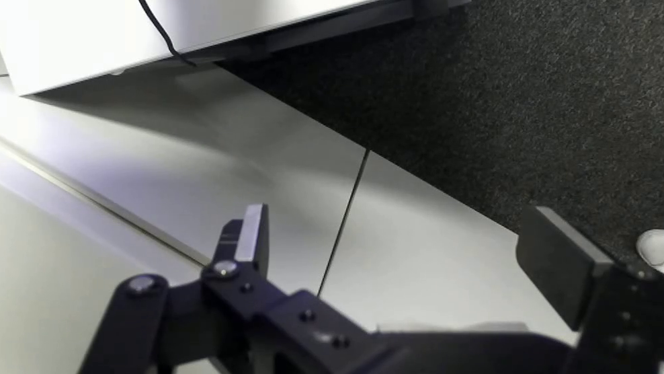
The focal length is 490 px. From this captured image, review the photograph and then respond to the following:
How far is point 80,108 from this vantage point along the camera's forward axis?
595 mm

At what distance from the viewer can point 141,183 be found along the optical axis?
51.0 cm

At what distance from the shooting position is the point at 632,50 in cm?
114.3

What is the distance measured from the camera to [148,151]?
58.5 cm

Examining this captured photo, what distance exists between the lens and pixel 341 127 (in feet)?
4.251

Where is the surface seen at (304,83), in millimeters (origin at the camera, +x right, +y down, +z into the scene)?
(-74, -270, 1269)

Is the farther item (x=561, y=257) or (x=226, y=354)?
(x=561, y=257)

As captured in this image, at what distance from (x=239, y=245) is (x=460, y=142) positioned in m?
1.195

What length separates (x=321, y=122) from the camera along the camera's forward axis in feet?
4.252

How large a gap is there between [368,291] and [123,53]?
0.372 m

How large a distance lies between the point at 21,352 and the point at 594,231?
126.9 cm

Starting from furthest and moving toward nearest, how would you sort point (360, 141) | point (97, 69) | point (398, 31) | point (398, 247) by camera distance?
1. point (360, 141)
2. point (398, 31)
3. point (398, 247)
4. point (97, 69)

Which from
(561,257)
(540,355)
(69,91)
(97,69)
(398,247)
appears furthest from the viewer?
(398,247)

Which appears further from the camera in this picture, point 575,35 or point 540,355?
point 575,35

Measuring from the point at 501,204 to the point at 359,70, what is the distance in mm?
504

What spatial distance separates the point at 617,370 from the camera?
0.263 feet

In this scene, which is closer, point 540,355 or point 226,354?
point 540,355

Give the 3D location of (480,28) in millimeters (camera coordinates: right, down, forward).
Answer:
(352, -377, 1172)

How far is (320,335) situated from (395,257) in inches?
24.23

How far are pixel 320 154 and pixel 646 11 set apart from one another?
80.3 centimetres

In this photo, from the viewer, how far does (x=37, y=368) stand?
0.443 m

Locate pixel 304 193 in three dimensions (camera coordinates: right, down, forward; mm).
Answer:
(-42, 9, 727)

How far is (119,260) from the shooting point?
0.396 meters
